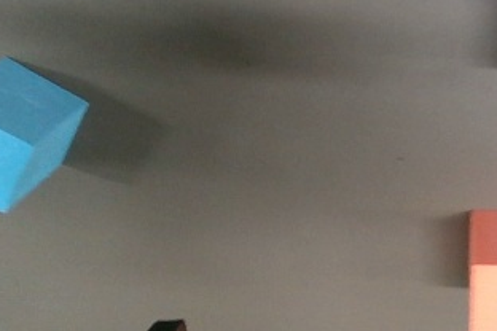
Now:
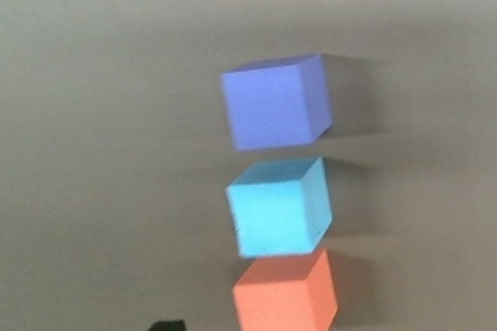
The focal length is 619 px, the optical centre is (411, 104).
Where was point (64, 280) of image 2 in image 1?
[192, 216]
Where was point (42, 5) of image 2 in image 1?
out of view
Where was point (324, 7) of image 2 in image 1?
out of view
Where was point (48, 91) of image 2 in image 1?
out of view
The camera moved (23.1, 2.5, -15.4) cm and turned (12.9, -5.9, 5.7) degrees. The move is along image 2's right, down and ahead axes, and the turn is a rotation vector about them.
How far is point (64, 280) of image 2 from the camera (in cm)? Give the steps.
In image 1: (192, 216)
Lens distortion: small
Without the rotation = (192, 216) rotated by (-12.9, 5.9, -5.7) degrees = (268, 382)
Disparity in x = 268 − 64 = 204 px
Pixels from centre = 268 − 411 = -143 px
Depth = (focal length × move right − pixels from centre × move ahead) / disparity = (619 × 23.1 − (-143) × (-15.4)) / 204 = (14298.9 − 2202.2) / 204 = 12096.7 / 204 = 59.3 cm
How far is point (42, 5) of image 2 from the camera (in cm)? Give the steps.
In image 1: out of view, so can't triangulate
Depth by eye ≈ 52.4 cm
